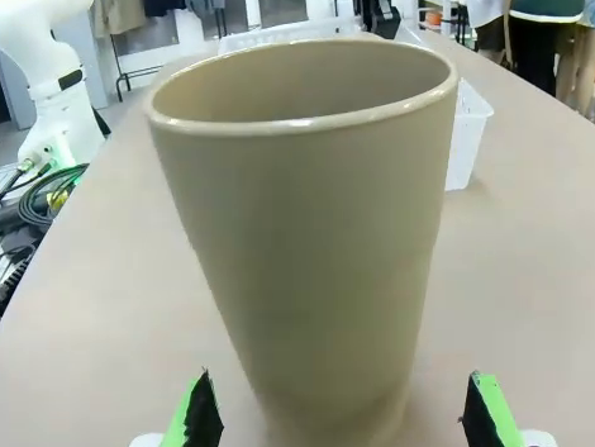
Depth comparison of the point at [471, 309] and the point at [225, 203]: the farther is the point at [471, 309].
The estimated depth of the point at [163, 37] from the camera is three thousand six hundred eighty millimetres.
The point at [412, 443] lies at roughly one hundred eighty-eight millimetres from the camera.
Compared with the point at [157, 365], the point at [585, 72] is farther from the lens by one thousand five hundred thirty-six millimetres.
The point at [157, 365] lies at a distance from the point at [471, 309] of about one hundred eighty-five millimetres.
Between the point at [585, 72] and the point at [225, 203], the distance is two thousand two hundred seventy-six millimetres.
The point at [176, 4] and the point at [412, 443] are three thousand nine hundred forty-six millimetres apart.
